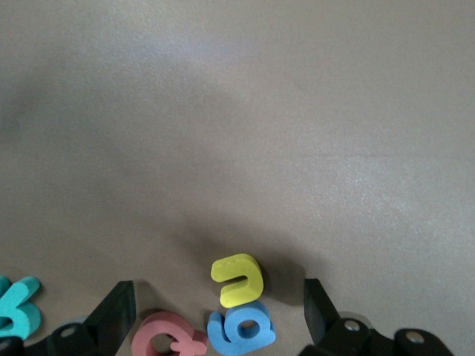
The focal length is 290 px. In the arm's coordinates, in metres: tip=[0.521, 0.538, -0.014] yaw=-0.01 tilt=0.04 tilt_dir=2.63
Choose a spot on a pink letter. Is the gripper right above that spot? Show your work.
Pink letter: at (167, 335)
Spot straight below the gripper: (220, 283)
Error right in the picture ≈ -0.028 m
Error up in the picture ≈ -0.023 m
Picture right, in the arm's axes = (cos(yaw), sin(yaw)) = (cos(-0.01), sin(-0.01)) = (1.000, -0.010)
Picture up, in the arm's axes = (-sin(yaw), cos(yaw)) = (0.010, 1.000)
Move = error right * picture right + error up * picture up = -0.028 * (1.000, -0.010) + (-0.023) * (0.010, 1.000) = (-0.028, -0.023) m
Goal = tip + move = (0.521, 0.538) + (-0.028, -0.023) = (0.493, 0.515) m
Distance to move = sqrt((-0.028)^2 + (-0.023)^2) = 0.036 m
Lined up (within 0.02 m)? 0.036 >= 0.02, so no
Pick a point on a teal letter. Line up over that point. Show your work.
Teal letter: at (18, 311)
Spot straight below the gripper: (220, 283)
Error right in the picture ≈ -0.104 m
Error up in the picture ≈ -0.007 m
Picture right, in the arm's axes = (cos(yaw), sin(yaw)) = (cos(-0.01), sin(-0.01)) = (1.000, -0.010)
Picture up, in the arm's axes = (-sin(yaw), cos(yaw)) = (0.010, 1.000)
Move = error right * picture right + error up * picture up = -0.104 * (1.000, -0.010) + (-0.007) * (0.010, 1.000) = (-0.104, -0.006) m
Goal = tip + move = (0.521, 0.538) + (-0.104, -0.006) = (0.417, 0.532) m
Distance to move = sqrt((-0.104)^2 + (-0.006)^2) = 0.104 m
Lined up to begin with (within 0.02 m)? 0.104 >= 0.02, so no
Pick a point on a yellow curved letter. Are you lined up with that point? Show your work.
Yellow curved letter: at (254, 279)
Spot straight below the gripper: (220, 283)
Error right in the picture ≈ 0.019 m
Error up in the picture ≈ 0.010 m
Picture right, in the arm's axes = (cos(yaw), sin(yaw)) = (cos(-0.01), sin(-0.01)) = (1.000, -0.010)
Picture up, in the arm's axes = (-sin(yaw), cos(yaw)) = (0.010, 1.000)
Move = error right * picture right + error up * picture up = 0.019 * (1.000, -0.010) + 0.010 * (0.010, 1.000) = (0.019, 0.010) m
Goal = tip + move = (0.521, 0.538) + (0.019, 0.010) = (0.540, 0.548) m
Distance to move = sqrt(0.019^2 + 0.010^2) = 0.021 m
Lined up (within 0.02 m)? 0.021 >= 0.02, so no
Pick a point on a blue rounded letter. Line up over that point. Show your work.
Blue rounded letter: at (242, 329)
Spot straight below the gripper: (220, 283)
Error right in the picture ≈ 0.012 m
Error up in the picture ≈ -0.019 m
Picture right, in the arm's axes = (cos(yaw), sin(yaw)) = (cos(-0.01), sin(-0.01)) = (1.000, -0.010)
Picture up, in the arm's axes = (-sin(yaw), cos(yaw)) = (0.010, 1.000)
Move = error right * picture right + error up * picture up = 0.012 * (1.000, -0.010) + (-0.019) * (0.010, 1.000) = (0.012, -0.019) m
Goal = tip + move = (0.521, 0.538) + (0.012, -0.019) = (0.533, 0.519) m
Distance to move = sqrt(0.012^2 + (-0.019)^2) = 0.022 m
Lined up to begin with (within 0.02 m)? 0.022 >= 0.02, so no
